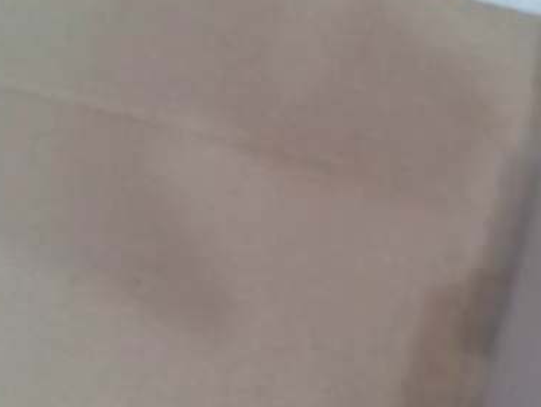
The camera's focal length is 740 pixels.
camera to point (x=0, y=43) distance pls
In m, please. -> 0.198
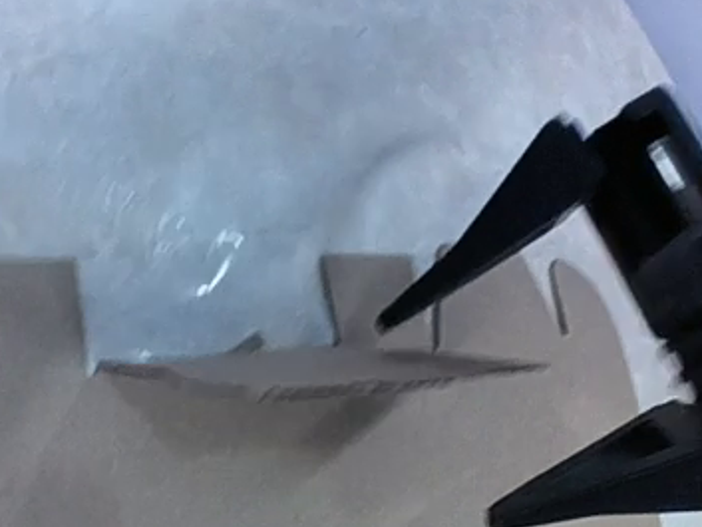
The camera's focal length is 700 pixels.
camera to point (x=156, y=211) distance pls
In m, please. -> 0.239
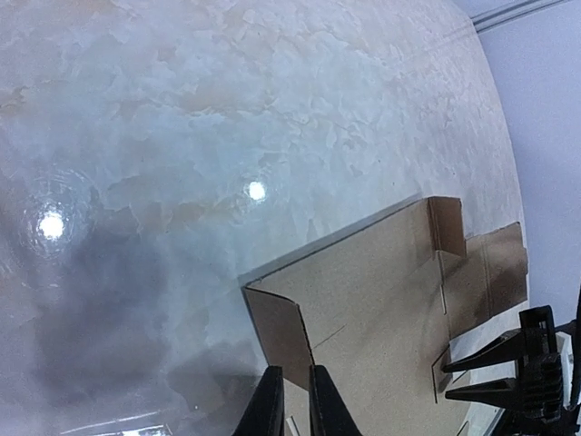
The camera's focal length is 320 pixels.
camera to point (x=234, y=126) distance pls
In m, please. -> 0.153
